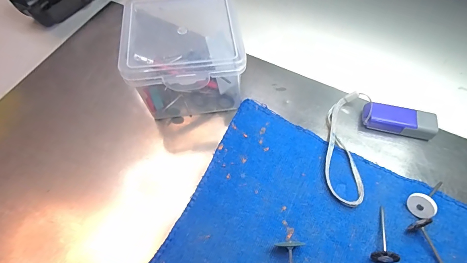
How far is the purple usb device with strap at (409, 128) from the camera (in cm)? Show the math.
Opposite edges: (336, 199), (430, 113)
True size ≈ 10.9 cm
Apparent size = √((430 − 336)² + (199 − 113)²) = 127 px
Focal length ≈ 290 px
Depth = focal length × true size / apparent size = 290 × 10.9 / 127 = 24.9 cm
